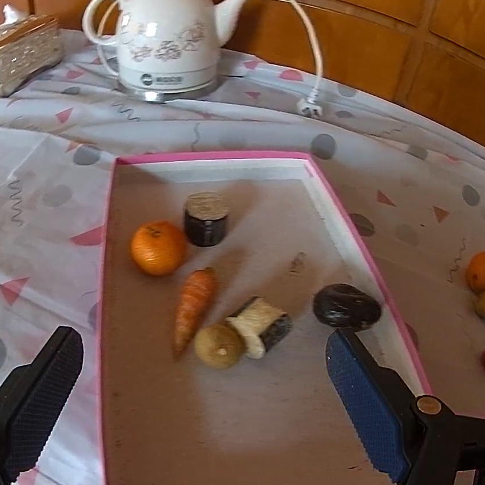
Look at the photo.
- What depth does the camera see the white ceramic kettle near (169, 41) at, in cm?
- Seen from the camera, the white ceramic kettle near (169, 41) lies at a depth of 41 centimetres.
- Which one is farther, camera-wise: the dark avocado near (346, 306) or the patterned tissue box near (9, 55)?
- When the dark avocado near (346, 306) and the patterned tissue box near (9, 55) are compared by camera distance, the farther is the patterned tissue box.
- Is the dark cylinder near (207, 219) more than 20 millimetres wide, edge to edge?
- yes
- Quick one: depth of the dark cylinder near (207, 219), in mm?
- The distance from the camera to the dark cylinder near (207, 219) is 262 millimetres.
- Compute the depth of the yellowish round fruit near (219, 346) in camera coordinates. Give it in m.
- In this image, the depth of the yellowish round fruit near (219, 346) is roughly 0.20 metres.
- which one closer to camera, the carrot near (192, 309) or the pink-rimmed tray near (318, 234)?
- Weighing the carrot near (192, 309) against the pink-rimmed tray near (318, 234) for camera distance, the nearer is the carrot.
